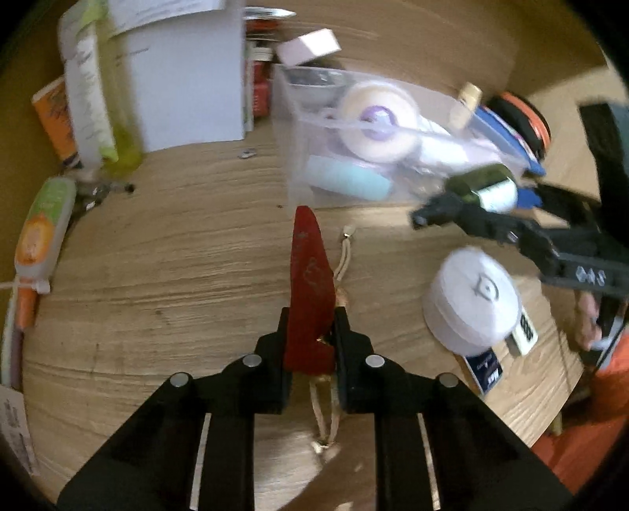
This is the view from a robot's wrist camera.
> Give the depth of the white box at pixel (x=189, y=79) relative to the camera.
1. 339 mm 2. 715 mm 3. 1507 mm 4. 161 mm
4.
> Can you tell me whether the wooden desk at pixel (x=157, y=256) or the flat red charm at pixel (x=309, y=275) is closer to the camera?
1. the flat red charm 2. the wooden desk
1.
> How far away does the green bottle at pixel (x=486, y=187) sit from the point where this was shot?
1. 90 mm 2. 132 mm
2.
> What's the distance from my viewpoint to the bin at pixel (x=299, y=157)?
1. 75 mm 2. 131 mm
2.
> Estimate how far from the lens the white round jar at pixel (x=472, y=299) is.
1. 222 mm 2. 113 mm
2.
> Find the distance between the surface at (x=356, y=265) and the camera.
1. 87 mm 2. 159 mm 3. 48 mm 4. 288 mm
2.
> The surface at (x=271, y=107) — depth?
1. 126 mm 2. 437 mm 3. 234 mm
3.
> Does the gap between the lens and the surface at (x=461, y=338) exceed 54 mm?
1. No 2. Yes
2.
